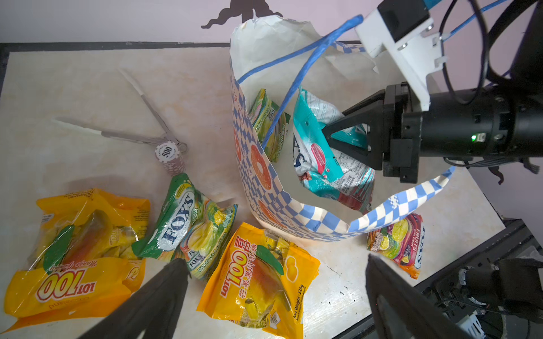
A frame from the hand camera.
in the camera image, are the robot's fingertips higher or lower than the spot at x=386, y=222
lower
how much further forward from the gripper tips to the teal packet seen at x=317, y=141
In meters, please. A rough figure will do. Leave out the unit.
0.13
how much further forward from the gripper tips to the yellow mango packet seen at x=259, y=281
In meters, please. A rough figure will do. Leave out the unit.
0.12
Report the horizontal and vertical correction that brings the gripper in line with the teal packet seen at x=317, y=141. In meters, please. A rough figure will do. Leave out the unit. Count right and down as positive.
(0.05, -0.01)
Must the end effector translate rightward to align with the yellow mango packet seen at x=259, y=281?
no
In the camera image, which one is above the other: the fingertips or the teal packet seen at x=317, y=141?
the teal packet seen at x=317, y=141
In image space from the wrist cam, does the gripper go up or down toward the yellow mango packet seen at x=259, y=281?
down
